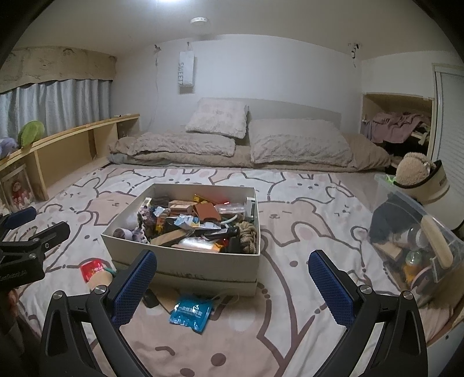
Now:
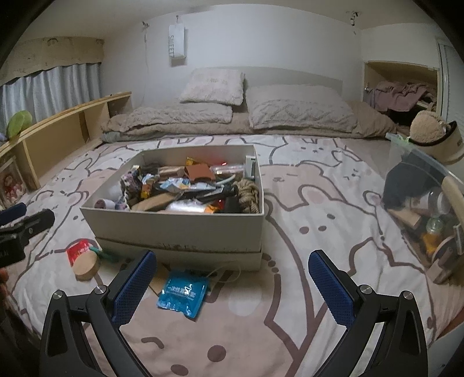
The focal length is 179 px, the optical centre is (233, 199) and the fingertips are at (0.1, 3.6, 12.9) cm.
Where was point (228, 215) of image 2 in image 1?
[231, 254]
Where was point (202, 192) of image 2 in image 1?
[209, 230]
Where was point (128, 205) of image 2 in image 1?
[145, 237]
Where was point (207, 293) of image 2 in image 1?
[211, 312]
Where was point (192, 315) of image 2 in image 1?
[199, 329]
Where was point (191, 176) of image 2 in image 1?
[200, 216]
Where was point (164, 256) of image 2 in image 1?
[176, 281]
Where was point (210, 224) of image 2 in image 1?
[216, 259]
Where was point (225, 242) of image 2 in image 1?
[228, 274]
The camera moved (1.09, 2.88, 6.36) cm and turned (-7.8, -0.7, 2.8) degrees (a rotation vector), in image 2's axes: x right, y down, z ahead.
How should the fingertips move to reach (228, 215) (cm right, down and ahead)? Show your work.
Match in image 1: (231, 254)
Lens distortion: too large to triangulate
Depth ≈ 20.7 cm
Right of the camera = (x − centre x) × depth / focal length = (228 − 233) × 20.7 / 179 = -0.6 cm
Down from the camera = (y − centre y) × depth / focal length = (215 − 199) × 20.7 / 179 = 1.9 cm
Offset = (right, down, depth) − fingertips = (-0.6, 1.9, 20.7) − (0.1, 3.6, 12.9) = (-0.7, -1.7, 7.8) cm
Between the fingers? no
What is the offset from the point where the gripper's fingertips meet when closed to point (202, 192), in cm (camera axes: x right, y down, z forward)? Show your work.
Match in image 1: (209, 230)
Lens distortion: too large to triangulate
Depth ≈ 29.3 cm
Right of the camera = (x − centre x) × depth / focal length = (202 − 233) × 29.3 / 179 = -5.1 cm
Down from the camera = (y − centre y) × depth / focal length = (192 − 199) × 29.3 / 179 = -1.1 cm
Offset = (right, down, depth) − fingertips = (-5.1, -1.1, 29.3) − (0.1, 3.6, 12.9) = (-5.2, -4.7, 16.4) cm
Between the fingers? no
